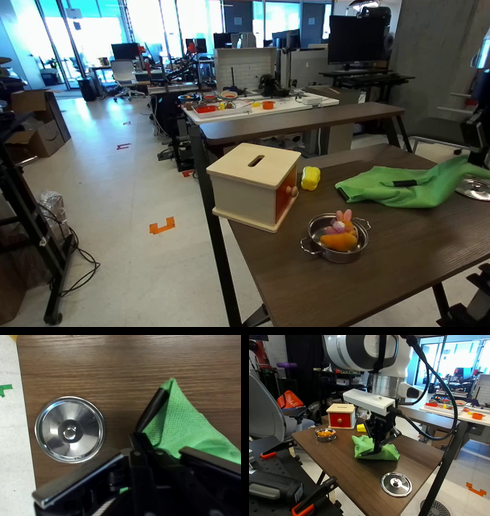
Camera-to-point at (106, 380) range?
Its depth is about 9.9 in.
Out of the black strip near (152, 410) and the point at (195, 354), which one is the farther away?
The point at (195, 354), it's more distant.
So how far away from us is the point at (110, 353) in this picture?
About 9.6 in from the camera.
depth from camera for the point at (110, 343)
Maybe 9.5 in.
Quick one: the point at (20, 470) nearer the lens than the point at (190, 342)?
No
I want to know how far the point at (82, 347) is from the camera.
I'd estimate 9.4 in.
